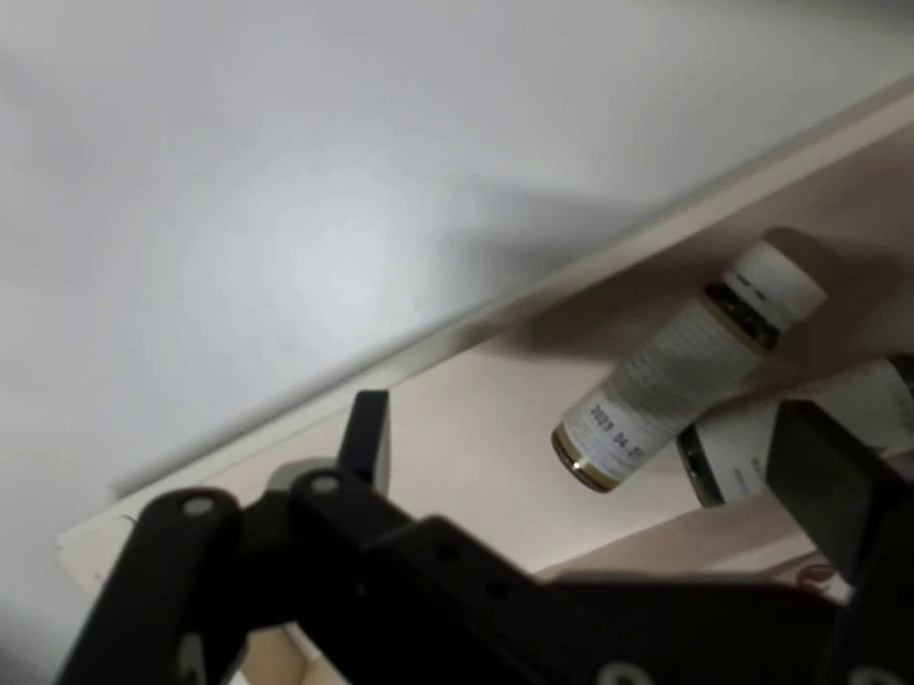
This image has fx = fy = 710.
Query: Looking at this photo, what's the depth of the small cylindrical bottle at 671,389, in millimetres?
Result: 188 millimetres
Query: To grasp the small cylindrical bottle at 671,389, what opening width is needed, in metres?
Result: 0.026 metres
